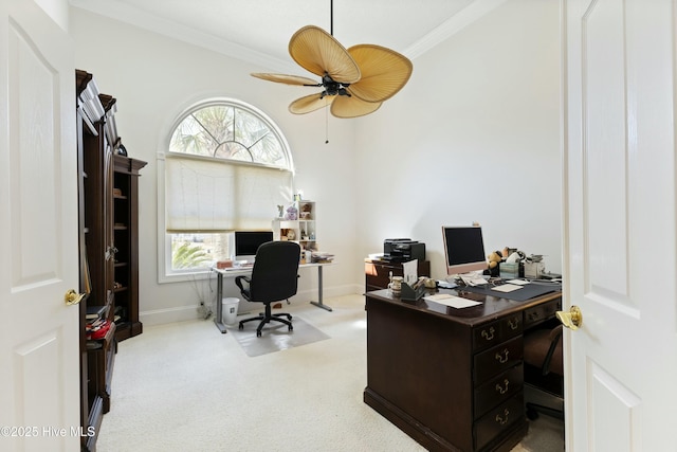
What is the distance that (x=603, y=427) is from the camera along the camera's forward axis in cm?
82

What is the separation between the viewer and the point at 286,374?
8.09 feet

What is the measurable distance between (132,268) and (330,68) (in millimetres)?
3000

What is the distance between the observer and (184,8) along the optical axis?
11.2ft

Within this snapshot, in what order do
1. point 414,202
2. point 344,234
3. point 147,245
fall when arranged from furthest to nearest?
point 344,234 > point 414,202 > point 147,245

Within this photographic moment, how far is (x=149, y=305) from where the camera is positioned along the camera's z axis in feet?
11.8

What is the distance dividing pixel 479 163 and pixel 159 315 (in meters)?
4.30

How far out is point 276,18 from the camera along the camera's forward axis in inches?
139

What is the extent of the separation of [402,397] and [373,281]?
2467mm

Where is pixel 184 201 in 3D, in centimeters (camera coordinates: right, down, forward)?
(-202, -32, 387)

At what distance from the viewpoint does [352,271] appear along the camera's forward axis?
209 inches

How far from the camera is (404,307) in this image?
1745 mm

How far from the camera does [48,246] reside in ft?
3.58

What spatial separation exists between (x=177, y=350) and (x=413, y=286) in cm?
247

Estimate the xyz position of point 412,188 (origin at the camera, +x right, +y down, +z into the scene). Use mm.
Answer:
(1084, -546, 4340)

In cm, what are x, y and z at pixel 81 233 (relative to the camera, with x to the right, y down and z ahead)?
(-127, 4, 145)

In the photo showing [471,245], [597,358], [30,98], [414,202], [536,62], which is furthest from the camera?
[414,202]

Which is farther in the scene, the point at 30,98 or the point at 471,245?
the point at 471,245

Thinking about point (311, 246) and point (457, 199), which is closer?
point (457, 199)

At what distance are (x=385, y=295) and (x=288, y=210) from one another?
2902mm

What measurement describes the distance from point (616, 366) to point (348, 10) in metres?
3.96

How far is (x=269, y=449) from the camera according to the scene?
1.63 meters

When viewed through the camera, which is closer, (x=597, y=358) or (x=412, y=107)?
(x=597, y=358)
